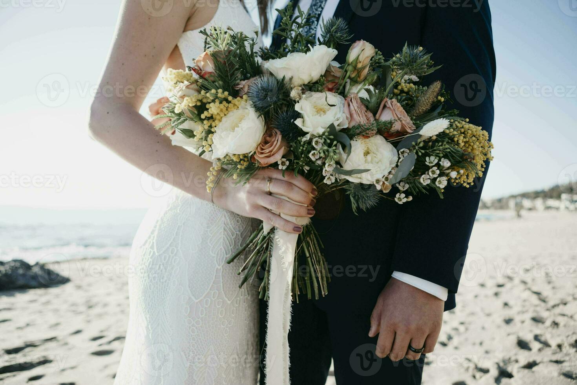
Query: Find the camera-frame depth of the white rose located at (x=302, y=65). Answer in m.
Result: approximately 0.481 m
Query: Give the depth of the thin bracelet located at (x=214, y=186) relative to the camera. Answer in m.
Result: approximately 0.587 m
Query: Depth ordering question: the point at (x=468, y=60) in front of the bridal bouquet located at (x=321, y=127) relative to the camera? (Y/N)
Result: N
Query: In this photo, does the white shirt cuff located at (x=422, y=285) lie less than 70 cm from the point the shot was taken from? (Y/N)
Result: Y
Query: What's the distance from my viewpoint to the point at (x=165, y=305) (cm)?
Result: approximately 61.6 cm
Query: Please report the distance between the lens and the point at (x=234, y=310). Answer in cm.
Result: approximately 63.3 cm
